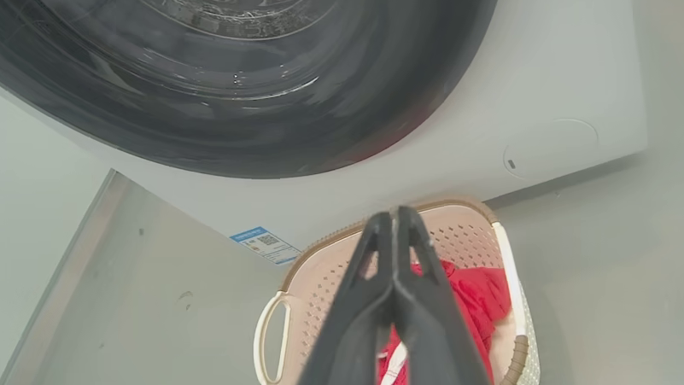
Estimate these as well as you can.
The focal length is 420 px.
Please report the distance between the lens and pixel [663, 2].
Roughly 21.9 inches from the viewpoint.
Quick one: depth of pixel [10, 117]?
41.8 inches, roughly.
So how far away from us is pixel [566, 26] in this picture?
Roughly 13.6 inches.
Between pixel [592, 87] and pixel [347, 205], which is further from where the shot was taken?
The more distant is pixel [347, 205].
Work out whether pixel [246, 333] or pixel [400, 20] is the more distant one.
Pixel [246, 333].
